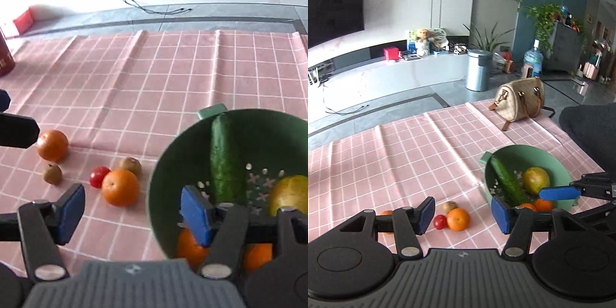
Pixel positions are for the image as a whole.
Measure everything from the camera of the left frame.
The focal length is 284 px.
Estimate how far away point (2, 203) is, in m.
0.36
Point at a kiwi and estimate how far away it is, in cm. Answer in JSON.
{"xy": [132, 166], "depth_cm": 33.5}
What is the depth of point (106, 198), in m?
0.31
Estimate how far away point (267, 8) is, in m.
1.41
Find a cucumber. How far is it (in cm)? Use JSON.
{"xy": [225, 163], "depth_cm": 25.3}
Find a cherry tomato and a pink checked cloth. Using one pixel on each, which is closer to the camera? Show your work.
Cherry tomato: at (98, 176), depth ~ 33.5 cm
Pink checked cloth: at (138, 81), depth ~ 48.8 cm
Compare the depths: 33.5 < 48.8
Closer: cherry tomato
